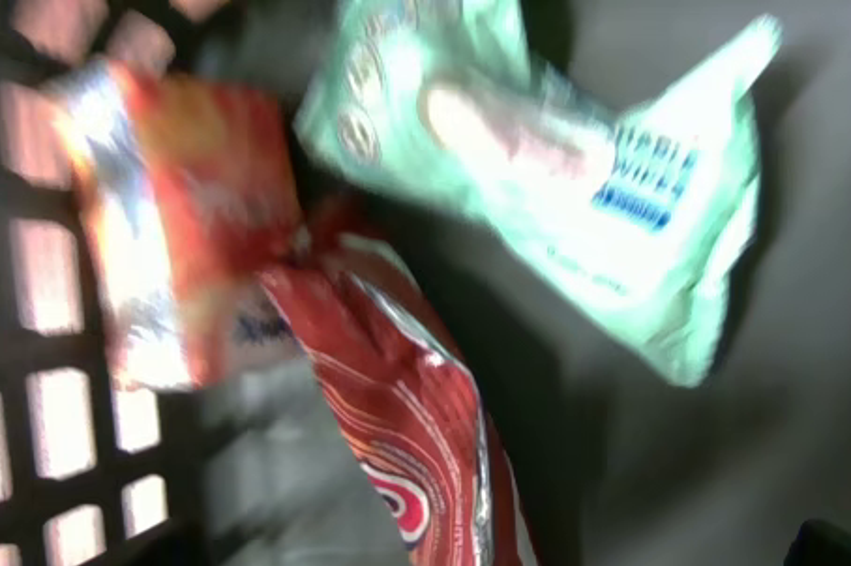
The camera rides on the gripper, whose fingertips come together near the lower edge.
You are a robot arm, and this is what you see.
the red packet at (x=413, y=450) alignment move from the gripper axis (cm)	left 2.0 / down 2.3
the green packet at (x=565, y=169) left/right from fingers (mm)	right 17
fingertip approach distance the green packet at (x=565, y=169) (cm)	6.8
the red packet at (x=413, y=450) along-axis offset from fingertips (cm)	5.8
